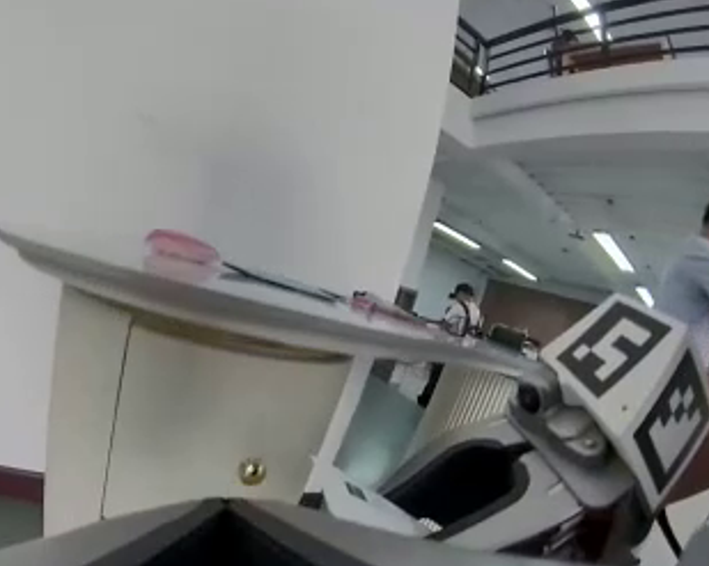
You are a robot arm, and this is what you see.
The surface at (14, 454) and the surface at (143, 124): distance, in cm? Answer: Around 87.0 cm, point to point.
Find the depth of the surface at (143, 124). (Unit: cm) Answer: The surface at (143, 124) sits about 60.7 cm away.
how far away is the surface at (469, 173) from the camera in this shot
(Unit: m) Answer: Roughly 3.868 m from the viewpoint.
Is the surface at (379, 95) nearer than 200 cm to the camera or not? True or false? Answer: true
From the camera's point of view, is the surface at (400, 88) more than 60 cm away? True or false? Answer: true
